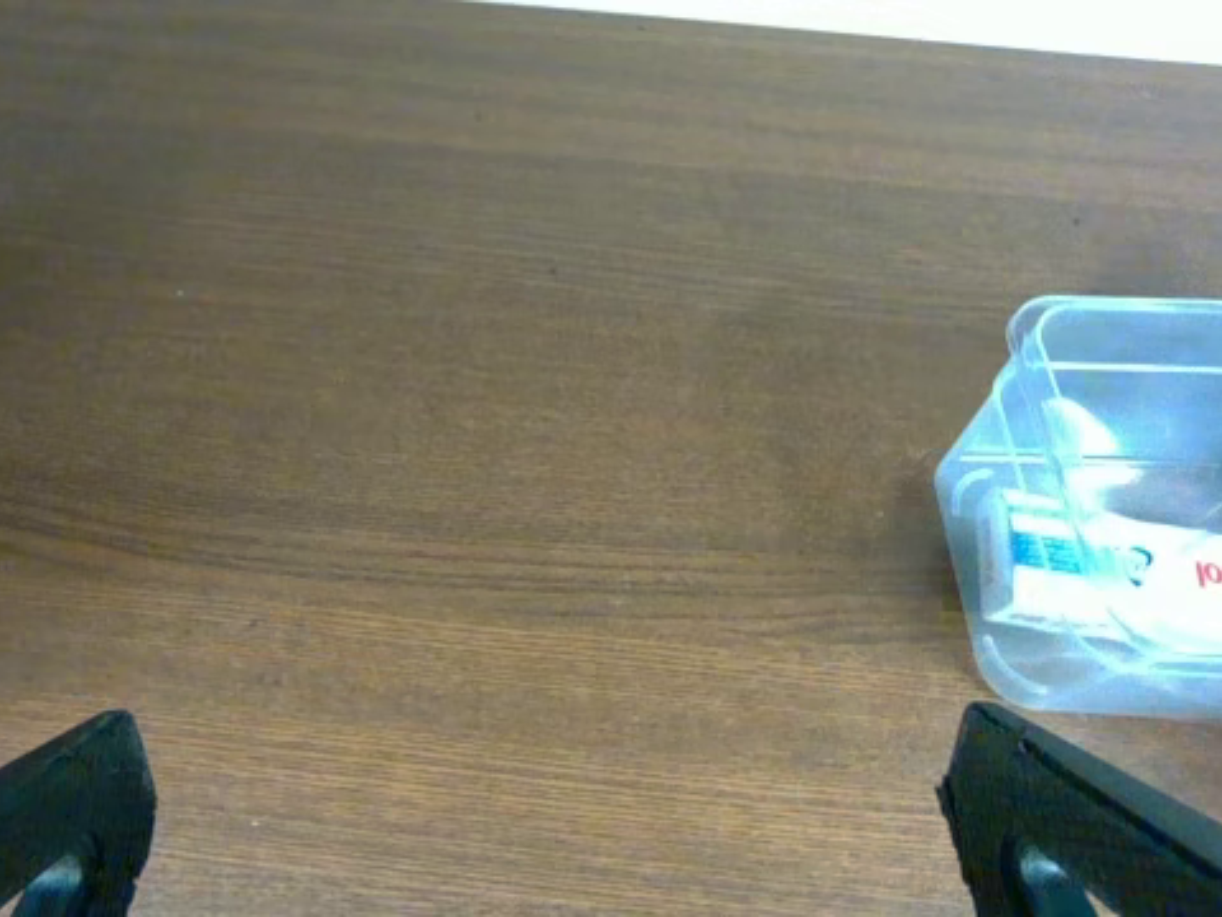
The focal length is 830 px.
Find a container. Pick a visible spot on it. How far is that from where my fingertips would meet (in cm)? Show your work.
Where the fingertips would meet: pixel (550, 753), depth ≈ 9.5 cm
Container: pixel (1162, 431), depth ≈ 36.1 cm
Forward = object depth − fingertip depth = 36.1 − 9.5 = 26.6 cm
Right of the fingertips ≈ 26.7 cm
Down from the fingertips ≈ -4.6 cm
Total distance = √(forward² + right² + down²) = √(26.6² + 26.7² + (-4.6)²) = 38.0 cm
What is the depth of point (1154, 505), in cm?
36.6
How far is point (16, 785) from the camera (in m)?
0.074
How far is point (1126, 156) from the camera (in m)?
0.495
